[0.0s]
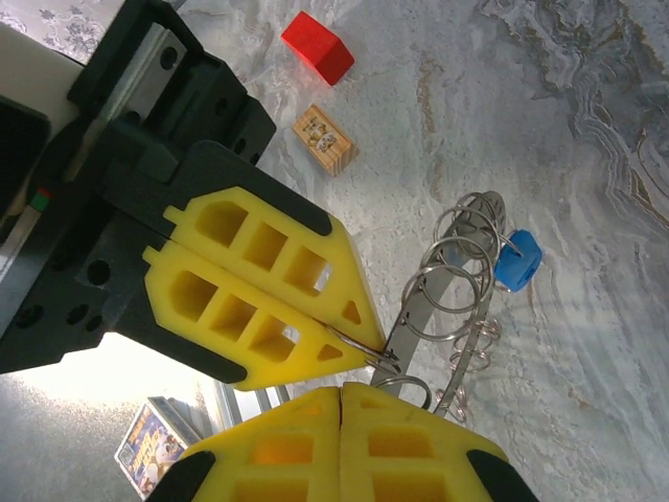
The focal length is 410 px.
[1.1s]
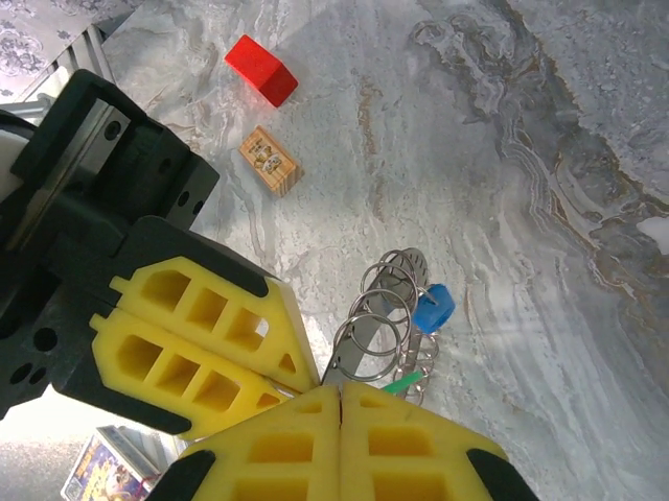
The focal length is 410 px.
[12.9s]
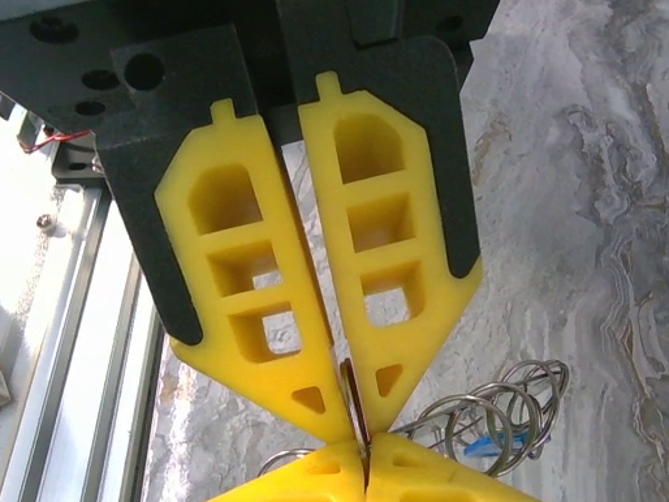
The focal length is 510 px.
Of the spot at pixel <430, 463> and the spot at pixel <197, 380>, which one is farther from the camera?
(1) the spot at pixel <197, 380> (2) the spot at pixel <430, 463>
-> (1)
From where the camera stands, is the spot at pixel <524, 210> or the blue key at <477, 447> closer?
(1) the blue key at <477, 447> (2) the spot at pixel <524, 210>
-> (1)
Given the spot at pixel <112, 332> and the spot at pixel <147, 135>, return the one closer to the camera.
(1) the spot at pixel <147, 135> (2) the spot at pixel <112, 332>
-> (1)
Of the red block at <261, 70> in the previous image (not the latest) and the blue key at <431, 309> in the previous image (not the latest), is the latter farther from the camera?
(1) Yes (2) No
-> (2)
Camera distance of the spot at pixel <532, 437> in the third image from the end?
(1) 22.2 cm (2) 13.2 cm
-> (1)
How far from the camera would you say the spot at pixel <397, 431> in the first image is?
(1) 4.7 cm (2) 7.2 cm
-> (2)
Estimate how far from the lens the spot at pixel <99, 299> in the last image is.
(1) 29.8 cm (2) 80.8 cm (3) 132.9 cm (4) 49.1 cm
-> (1)
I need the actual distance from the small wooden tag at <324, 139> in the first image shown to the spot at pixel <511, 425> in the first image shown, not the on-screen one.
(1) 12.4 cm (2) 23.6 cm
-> (2)
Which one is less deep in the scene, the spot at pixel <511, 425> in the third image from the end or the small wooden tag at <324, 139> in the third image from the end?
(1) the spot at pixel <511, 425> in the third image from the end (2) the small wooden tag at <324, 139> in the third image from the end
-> (1)
